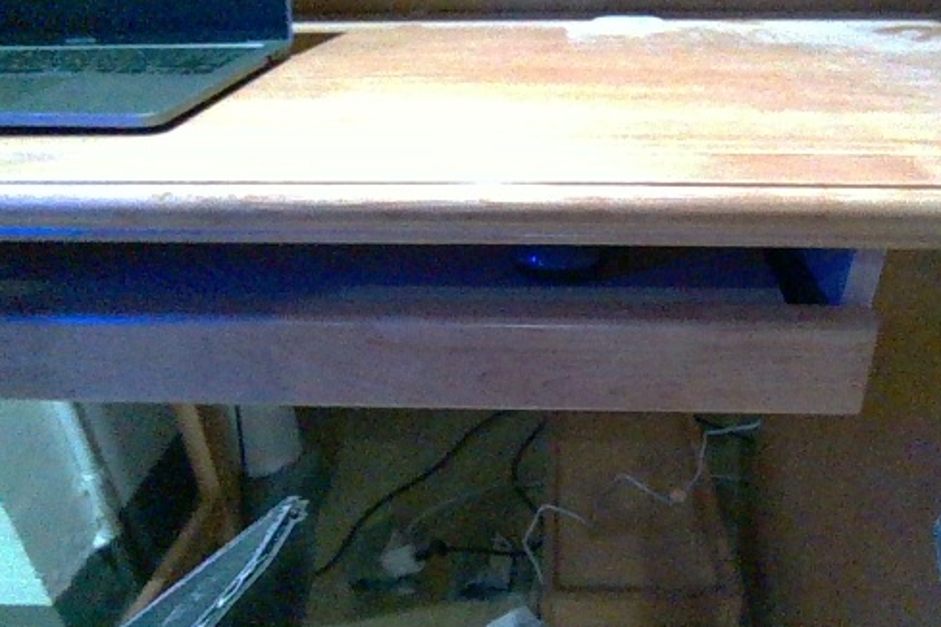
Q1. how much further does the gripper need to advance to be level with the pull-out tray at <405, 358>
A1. 9.0 in

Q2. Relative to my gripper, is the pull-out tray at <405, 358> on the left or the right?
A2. left

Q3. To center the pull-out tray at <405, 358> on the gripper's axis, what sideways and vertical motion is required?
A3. left 3.1 in; down 4.2 in

